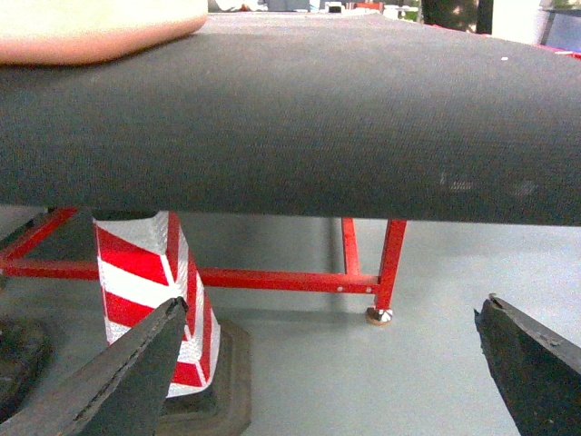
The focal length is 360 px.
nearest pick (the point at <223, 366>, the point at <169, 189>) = point at <169, 189>
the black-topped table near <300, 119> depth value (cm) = 19
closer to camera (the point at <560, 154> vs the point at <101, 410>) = point at <101, 410>
